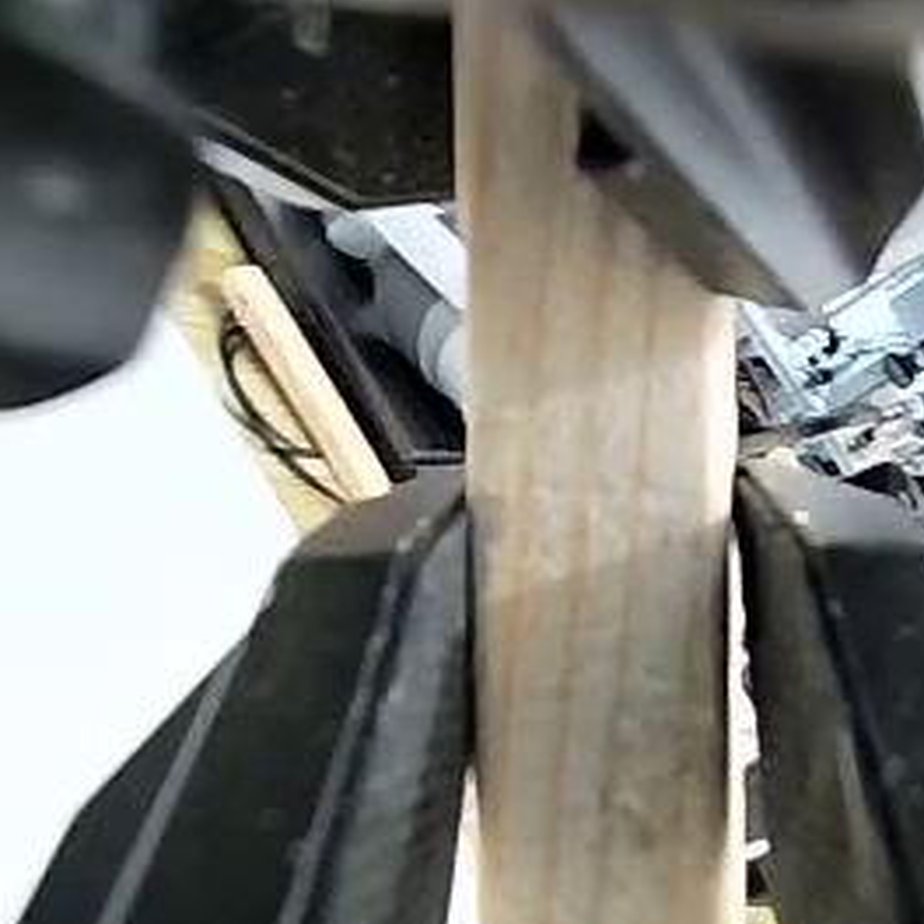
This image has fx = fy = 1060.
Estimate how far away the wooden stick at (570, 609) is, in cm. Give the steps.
Physical size ≈ 2.0 cm
Edges: (477, 612), (722, 606)
Size in the image = √((722 − 477)² + (612 − 606)²) = 245 px
Depth = focal length × physical size ÷ size in the image = 1060 × 2.0 ÷ 245 = 8.7 cm
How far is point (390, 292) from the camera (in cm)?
59.0
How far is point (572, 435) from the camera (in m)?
0.086
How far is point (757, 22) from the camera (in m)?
0.053
